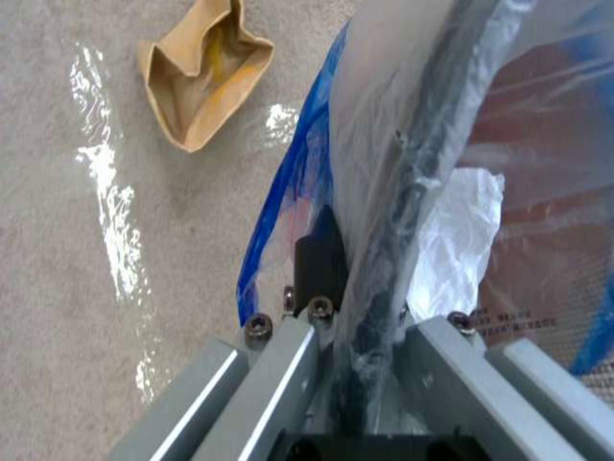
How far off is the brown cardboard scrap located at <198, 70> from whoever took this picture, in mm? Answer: 361mm, roughly.
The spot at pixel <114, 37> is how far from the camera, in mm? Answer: 376mm, roughly.
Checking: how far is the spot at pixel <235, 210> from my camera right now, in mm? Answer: The camera is 429mm from the spot at pixel <235, 210>.
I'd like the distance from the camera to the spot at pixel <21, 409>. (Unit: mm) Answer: Approximately 358mm.
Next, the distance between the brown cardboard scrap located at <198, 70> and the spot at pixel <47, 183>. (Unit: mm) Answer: They're about 202mm apart.
